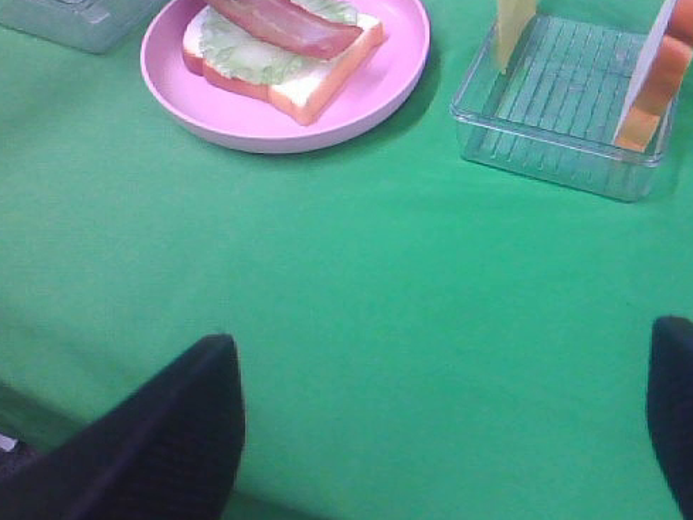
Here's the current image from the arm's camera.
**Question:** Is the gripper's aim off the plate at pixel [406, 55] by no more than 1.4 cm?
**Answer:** no

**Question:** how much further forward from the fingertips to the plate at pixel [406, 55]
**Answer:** 43.0 cm

